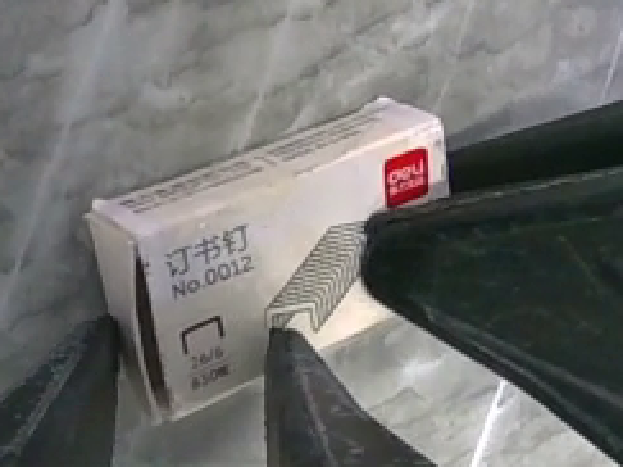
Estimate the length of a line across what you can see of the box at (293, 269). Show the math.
Actual size ≈ 3.2 cm
Opposite edges: (252, 153), (321, 346)
Size in pixels = √((321 − 252)² + (346 − 153)²) = 205 px
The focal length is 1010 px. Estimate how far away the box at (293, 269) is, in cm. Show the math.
Distance = focal length × actual size ÷ size in pixels = 1010 × 3.2 ÷ 205 = 15.8 cm
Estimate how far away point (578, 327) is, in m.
0.141
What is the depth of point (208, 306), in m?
0.145
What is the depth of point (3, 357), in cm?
14.7
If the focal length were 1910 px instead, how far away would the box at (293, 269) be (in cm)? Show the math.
Distance = focal length × actual size ÷ size in pixels = 1910 × 3.2 ÷ 205 = 29.8 cm
